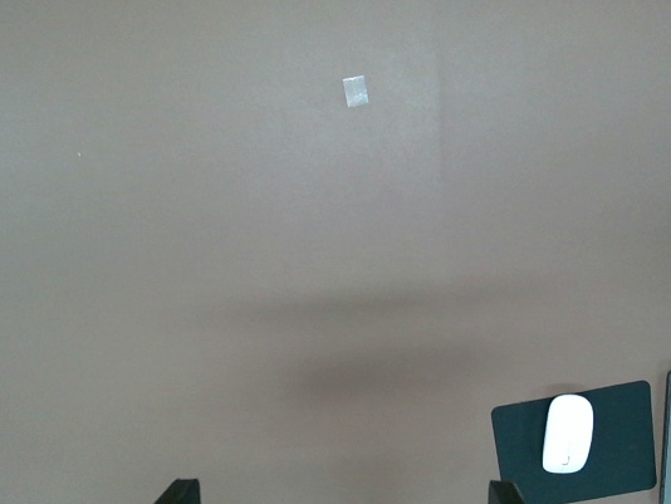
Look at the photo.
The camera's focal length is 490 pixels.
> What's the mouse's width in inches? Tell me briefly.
2 inches wide.
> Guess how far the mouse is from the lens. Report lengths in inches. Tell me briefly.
Roughly 24 inches from the viewpoint.
